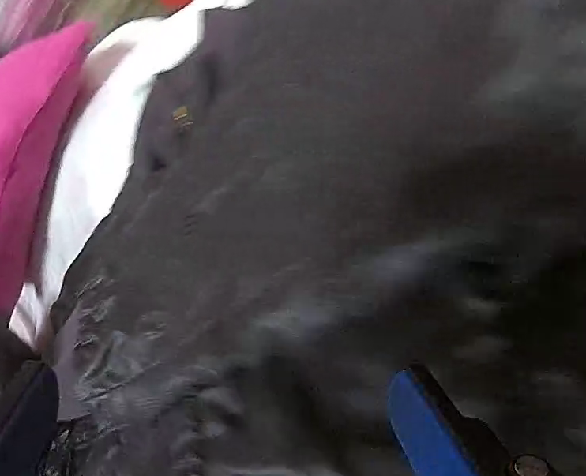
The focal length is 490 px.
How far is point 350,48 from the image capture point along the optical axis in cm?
19.2

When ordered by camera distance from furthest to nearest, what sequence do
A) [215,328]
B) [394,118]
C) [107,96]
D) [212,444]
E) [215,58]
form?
[107,96] > [215,58] > [215,328] > [212,444] > [394,118]

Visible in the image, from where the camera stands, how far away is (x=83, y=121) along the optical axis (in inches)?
18.13

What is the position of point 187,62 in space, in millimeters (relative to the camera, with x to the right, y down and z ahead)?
(-79, -137, 356)

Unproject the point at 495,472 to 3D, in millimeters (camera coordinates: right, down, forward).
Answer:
(37, 40, 73)

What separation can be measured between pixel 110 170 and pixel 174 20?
0.579 ft

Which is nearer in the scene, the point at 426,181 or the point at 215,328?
the point at 426,181

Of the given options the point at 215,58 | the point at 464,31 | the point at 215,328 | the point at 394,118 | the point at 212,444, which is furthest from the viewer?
the point at 215,58

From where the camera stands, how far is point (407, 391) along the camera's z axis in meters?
0.103

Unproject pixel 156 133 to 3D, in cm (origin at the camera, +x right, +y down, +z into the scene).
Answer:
(-10.6, -8.2, 36.7)

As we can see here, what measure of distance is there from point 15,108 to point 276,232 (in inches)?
14.20

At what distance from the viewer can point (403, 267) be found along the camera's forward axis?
14.1 centimetres

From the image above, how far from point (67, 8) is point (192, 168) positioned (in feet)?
2.290

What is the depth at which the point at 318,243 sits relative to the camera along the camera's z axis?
17.4 centimetres

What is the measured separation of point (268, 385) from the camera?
0.562 ft

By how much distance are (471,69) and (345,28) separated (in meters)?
0.082

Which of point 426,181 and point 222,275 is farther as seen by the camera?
point 222,275

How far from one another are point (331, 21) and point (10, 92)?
1.176 feet

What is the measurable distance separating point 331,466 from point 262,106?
171mm

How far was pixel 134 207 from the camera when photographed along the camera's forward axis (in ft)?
1.172

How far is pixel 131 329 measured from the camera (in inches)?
10.74

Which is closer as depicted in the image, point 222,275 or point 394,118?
point 394,118

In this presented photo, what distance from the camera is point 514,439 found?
0.364 feet
